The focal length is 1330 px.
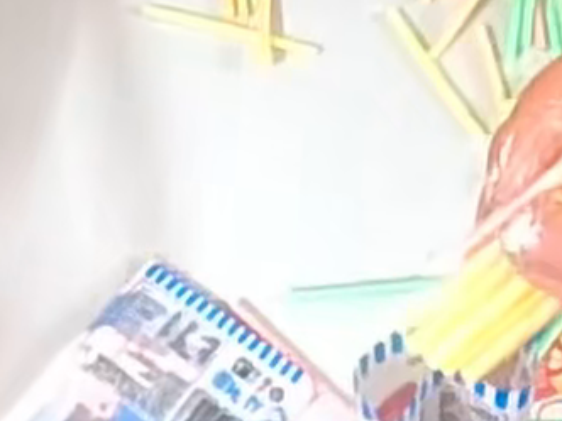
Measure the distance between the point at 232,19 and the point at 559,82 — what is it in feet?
0.872

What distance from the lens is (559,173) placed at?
0.224 m

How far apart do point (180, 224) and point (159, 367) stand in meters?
0.053

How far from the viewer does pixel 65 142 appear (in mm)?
470

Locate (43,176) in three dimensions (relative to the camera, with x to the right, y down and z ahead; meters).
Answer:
(-0.082, -0.012, 0.465)

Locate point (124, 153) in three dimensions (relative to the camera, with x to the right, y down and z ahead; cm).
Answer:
(-5.4, -2.0, 46.5)

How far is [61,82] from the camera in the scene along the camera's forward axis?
0.480m

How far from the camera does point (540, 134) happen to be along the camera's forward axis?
224 millimetres

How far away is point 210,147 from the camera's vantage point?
18.23 inches

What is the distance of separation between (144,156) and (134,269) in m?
0.043

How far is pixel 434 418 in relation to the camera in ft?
0.814

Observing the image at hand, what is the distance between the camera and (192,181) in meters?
0.457

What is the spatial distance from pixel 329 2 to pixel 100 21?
83 mm

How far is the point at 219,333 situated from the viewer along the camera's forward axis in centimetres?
43.0

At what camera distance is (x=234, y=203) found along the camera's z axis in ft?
1.486

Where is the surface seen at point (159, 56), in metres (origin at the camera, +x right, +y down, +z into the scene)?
(-0.043, -0.055, 0.479)
